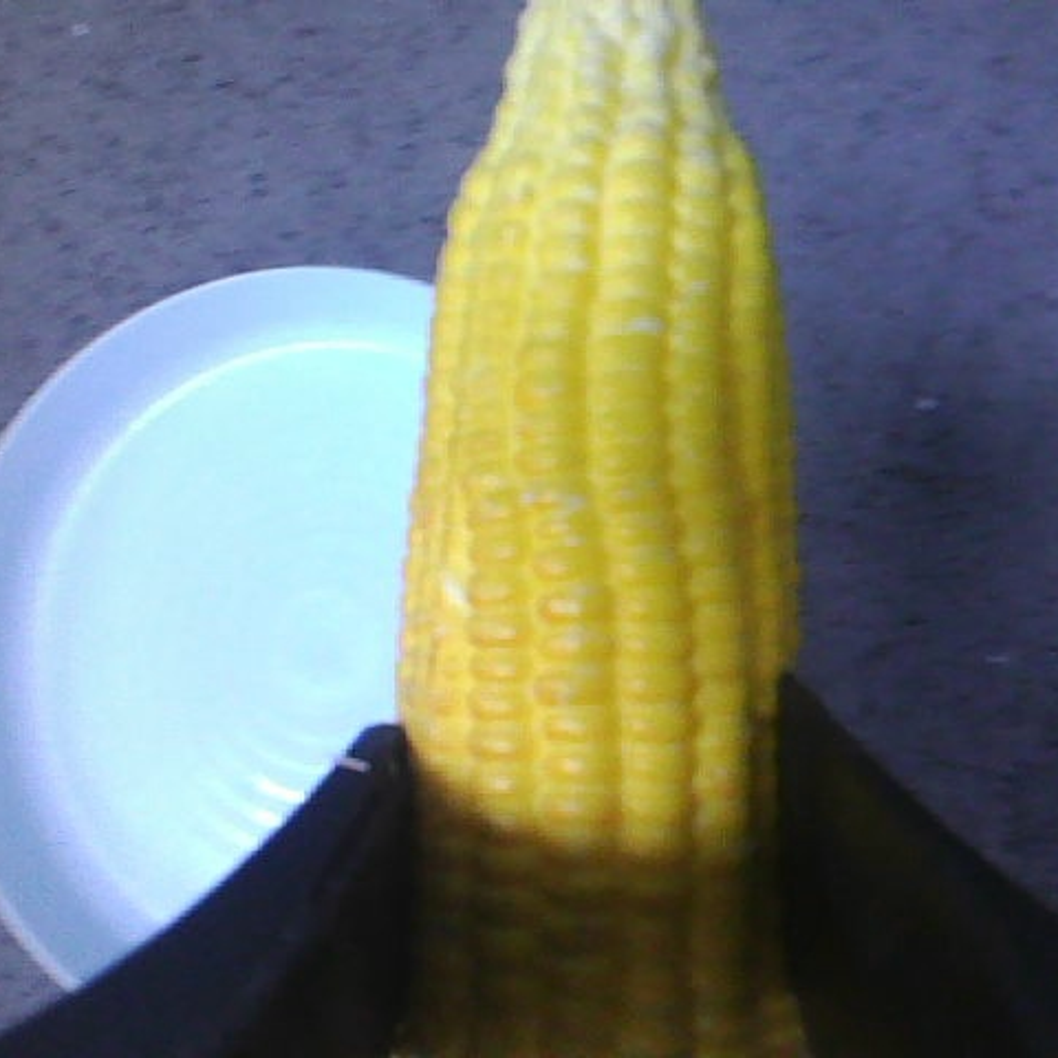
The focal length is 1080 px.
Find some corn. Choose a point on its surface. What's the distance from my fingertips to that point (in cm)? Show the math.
Where the fingertips would meet: pixel (607, 801), depth: about 11.7 cm
Corn: pixel (598, 640), depth: about 10.2 cm
Ahead = object depth - fingertip depth = 10.2 - 11.7 = -1.5 cm
Right of the fingertips: about -0.1 cm
Down from the fingertips: about -1.9 cm
Total distance = sqrt(ahead^2 + right^2 + down^2) = sqrt((-1.5)^2 + (-0.1)^2 + (-1.9)^2) = 2.4 cm
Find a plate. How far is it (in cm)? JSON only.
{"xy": [168, 616], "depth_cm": 27.5}
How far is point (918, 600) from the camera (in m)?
0.245
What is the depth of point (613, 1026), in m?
0.096
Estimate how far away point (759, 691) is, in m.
0.109
